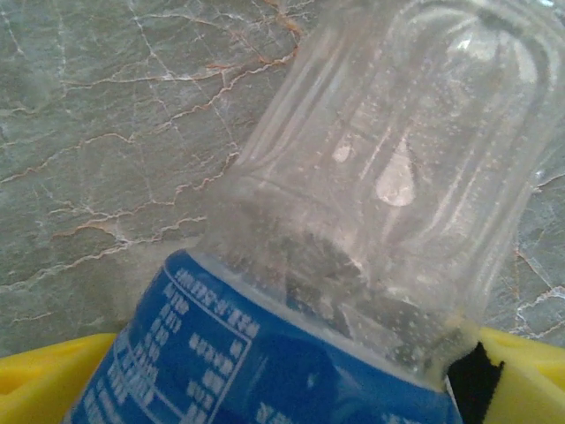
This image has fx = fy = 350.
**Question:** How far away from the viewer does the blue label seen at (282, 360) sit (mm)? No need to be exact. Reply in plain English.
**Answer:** Its depth is about 58 mm.

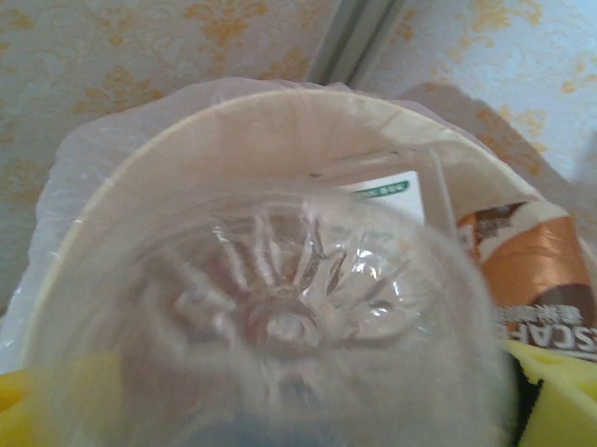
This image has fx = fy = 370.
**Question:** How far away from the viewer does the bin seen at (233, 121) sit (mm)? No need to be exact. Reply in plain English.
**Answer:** Its depth is about 170 mm.

